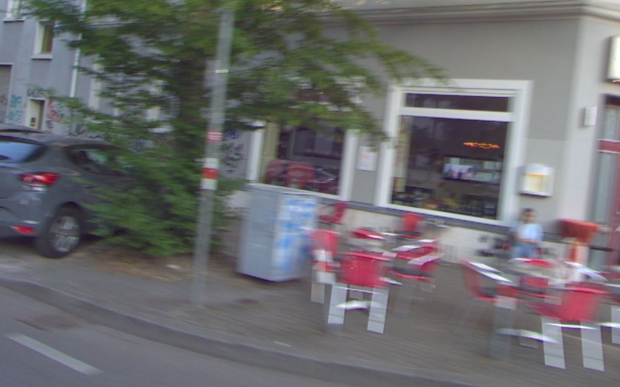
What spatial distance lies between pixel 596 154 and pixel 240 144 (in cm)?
779

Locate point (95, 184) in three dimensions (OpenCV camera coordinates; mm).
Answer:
(-2412, -106, 6698)

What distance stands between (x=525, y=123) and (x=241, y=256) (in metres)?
5.32

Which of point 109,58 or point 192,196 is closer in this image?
point 109,58

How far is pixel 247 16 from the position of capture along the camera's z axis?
697 cm

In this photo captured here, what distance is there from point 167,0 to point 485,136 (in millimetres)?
11494

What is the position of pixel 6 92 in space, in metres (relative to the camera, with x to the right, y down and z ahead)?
(-10.19, -3.29, 20.15)

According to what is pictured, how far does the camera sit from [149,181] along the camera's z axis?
7.38 meters

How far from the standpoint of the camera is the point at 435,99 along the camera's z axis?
41.8 feet

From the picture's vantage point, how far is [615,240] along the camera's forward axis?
9.72m

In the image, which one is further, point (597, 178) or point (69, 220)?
point (597, 178)

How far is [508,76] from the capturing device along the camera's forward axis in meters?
9.88

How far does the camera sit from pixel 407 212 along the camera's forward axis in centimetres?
1071

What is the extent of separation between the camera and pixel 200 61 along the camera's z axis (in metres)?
7.66

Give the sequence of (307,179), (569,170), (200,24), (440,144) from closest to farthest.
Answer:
(200,24) → (569,170) → (307,179) → (440,144)

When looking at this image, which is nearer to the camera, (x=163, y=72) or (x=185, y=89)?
(x=163, y=72)

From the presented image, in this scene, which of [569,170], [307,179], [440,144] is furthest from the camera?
[440,144]

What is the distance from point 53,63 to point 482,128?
43.4 feet

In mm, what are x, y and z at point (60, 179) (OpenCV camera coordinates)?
(-3085, -178, 7399)

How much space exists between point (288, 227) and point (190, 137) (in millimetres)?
1778

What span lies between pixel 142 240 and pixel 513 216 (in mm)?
6212

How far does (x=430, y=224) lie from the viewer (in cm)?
1066

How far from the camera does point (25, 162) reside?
7.19 metres
